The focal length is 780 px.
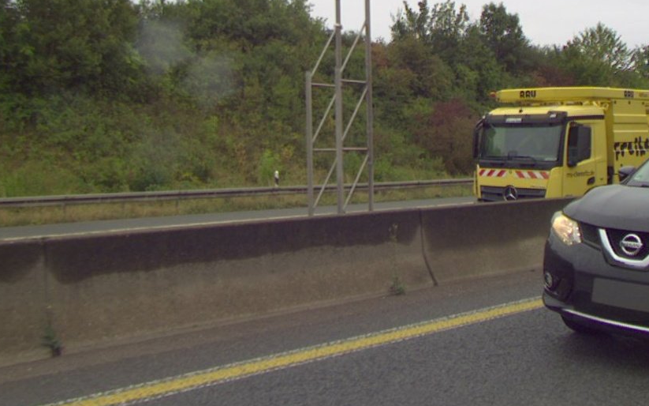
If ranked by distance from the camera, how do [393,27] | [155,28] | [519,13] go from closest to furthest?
[155,28] < [393,27] < [519,13]

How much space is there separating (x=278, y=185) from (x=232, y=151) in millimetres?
5831

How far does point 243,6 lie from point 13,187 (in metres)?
21.6

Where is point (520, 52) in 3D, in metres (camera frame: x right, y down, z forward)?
(14.06, -10.42, 55.67)

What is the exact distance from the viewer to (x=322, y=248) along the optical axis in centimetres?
732

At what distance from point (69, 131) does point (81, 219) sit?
25.7ft

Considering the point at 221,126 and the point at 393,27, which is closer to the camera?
the point at 221,126

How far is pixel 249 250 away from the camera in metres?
6.75

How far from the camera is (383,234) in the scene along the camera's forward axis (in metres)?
7.80

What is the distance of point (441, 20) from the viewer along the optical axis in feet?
171

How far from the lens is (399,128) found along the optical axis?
4405 cm

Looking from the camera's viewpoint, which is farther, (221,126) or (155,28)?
(155,28)

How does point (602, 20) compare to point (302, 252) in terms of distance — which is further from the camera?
point (602, 20)

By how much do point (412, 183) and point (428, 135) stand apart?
9.07m

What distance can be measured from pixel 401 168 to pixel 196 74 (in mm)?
10875

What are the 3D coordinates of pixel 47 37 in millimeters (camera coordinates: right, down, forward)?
(-11205, -6447, 31253)

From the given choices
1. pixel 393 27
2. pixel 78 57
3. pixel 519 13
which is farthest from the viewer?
pixel 519 13

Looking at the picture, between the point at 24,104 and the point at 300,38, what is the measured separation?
17.8 m

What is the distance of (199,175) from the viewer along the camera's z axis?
32263 mm

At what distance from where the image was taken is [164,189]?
26676 mm

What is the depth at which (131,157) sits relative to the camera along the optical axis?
30524mm

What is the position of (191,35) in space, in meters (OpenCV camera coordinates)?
(-7.04, -8.52, 40.72)

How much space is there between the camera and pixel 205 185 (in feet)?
100
